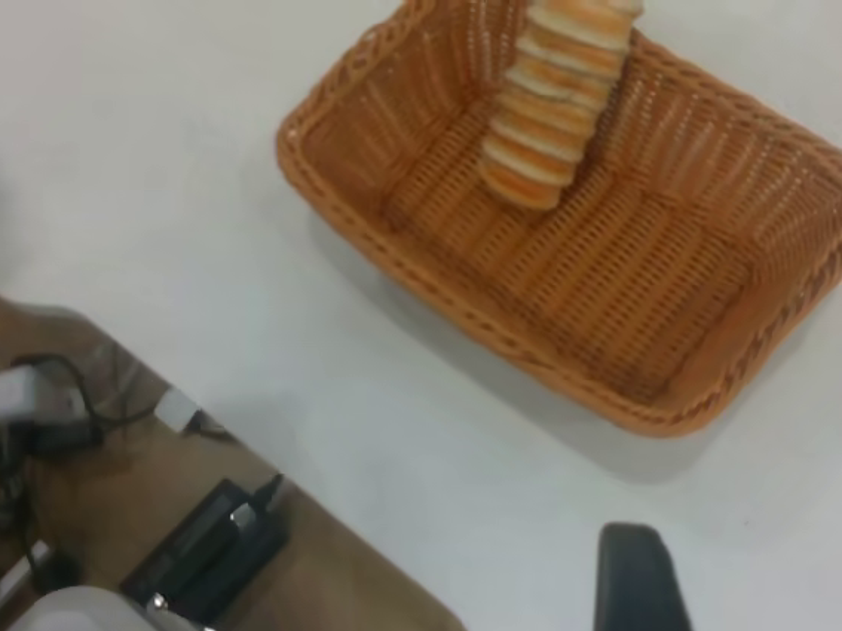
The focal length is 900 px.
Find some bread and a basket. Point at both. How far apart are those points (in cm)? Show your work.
Bread: at (572, 48), depth ≈ 50.3 cm
Basket: at (710, 218), depth ≈ 55.5 cm
Gap across the image ≈ 12.6 cm
Depth gap = 55.5 - 50.3 = 5.2 cm
Distance = sqrt(gap across the image^2 + depth gap^2) = sqrt(12.6^2 + 5.2^2) = 13.6 cm
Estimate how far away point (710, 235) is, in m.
0.557
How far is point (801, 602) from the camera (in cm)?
48.8
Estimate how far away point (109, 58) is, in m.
0.647
